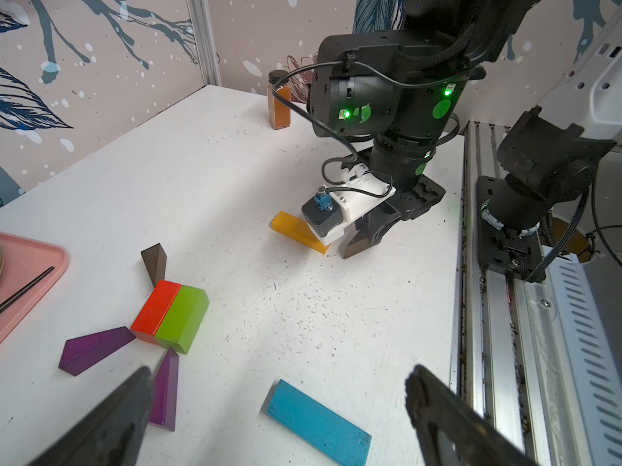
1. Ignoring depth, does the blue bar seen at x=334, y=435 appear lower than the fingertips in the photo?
Yes.
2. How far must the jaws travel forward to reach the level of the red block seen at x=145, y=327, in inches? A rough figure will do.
6 inches in the pointing direction.
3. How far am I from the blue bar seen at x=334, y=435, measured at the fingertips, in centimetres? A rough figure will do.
18 centimetres in a straight line.
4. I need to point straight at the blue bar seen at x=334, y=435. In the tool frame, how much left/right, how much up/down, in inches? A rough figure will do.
It's 2 inches right and 6 inches down.
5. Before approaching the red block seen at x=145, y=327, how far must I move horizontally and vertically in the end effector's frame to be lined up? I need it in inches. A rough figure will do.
Move 6 inches left and 5 inches down.
